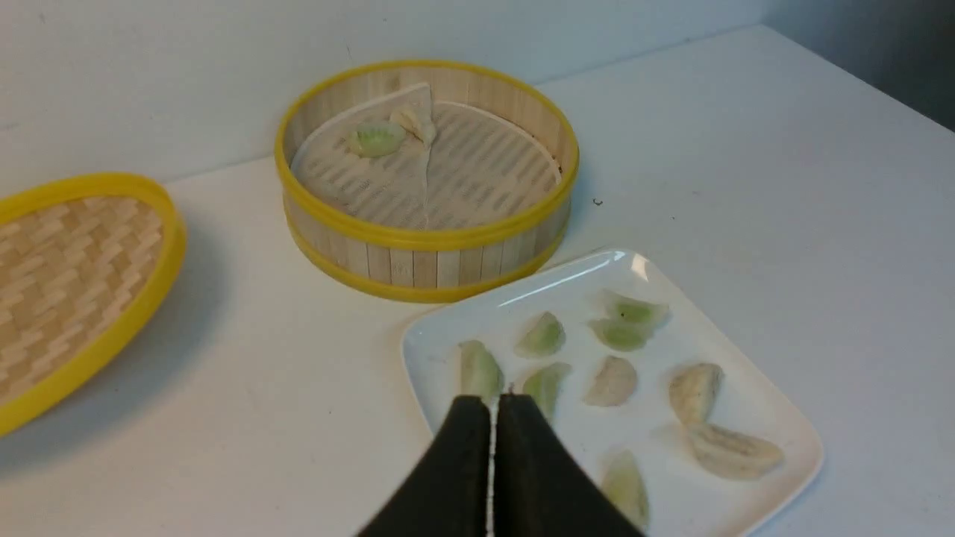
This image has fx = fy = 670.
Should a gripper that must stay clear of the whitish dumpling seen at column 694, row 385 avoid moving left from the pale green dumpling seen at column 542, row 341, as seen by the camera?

no

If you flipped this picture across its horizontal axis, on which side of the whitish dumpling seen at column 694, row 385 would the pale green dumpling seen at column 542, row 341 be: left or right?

left

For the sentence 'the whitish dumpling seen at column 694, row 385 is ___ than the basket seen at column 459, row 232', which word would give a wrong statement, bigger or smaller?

bigger

